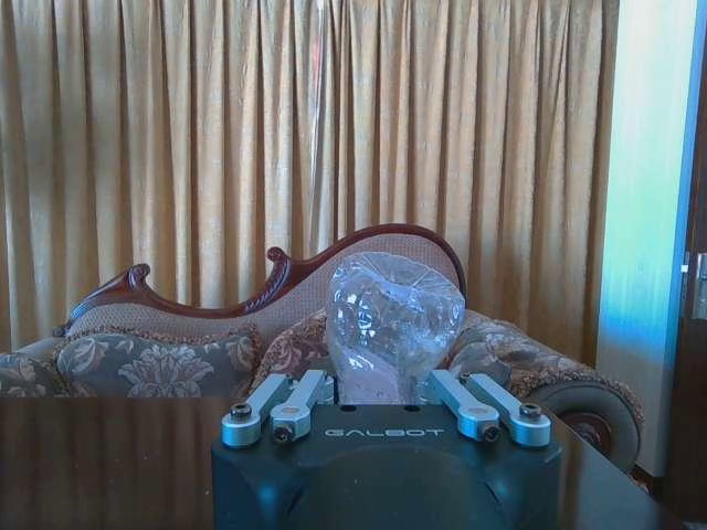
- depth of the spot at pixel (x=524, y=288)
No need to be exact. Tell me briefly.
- The depth is 2.4 meters.
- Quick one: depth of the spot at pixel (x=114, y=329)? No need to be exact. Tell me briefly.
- 1.6 meters from the camera.
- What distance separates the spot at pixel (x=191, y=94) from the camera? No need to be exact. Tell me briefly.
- 2.2 meters, roughly.
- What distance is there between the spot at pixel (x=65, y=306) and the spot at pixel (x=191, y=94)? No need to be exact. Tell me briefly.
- Roughly 1.3 meters.
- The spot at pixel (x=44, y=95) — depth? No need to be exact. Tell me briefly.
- Looks like 2.2 meters.
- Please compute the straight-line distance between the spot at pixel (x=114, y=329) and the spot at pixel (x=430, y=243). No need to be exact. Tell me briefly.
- About 1.3 meters apart.
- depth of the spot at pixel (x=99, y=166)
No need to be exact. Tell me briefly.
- Roughly 2.2 meters from the viewpoint.
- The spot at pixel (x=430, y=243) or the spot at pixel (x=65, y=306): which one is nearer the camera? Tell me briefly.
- Pretty sure it's the spot at pixel (x=430, y=243).
